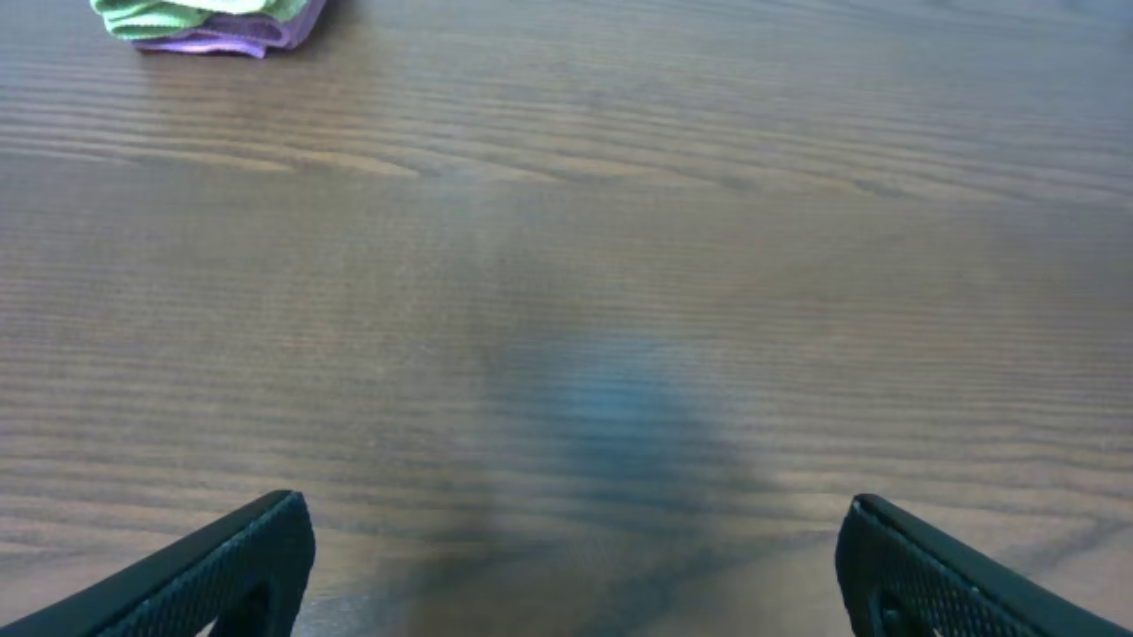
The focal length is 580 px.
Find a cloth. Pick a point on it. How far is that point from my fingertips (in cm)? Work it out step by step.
Where the fingertips would meet: at (565, 522), depth ≈ 9.5 cm
Cloth: at (234, 34), depth ≈ 32.2 cm
Forward = object depth − fingertip depth = 32.2 − 9.5 = 22.7 cm
Right of the fingertips ≈ -19.0 cm
Down from the fingertips ≈ -19.5 cm
Distance = √(forward² + right² + down²) = √(22.7² + (-19.0)² + (-19.5)²) = 35.4 cm
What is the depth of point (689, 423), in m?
0.228
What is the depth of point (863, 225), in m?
0.305
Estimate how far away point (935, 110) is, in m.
0.380
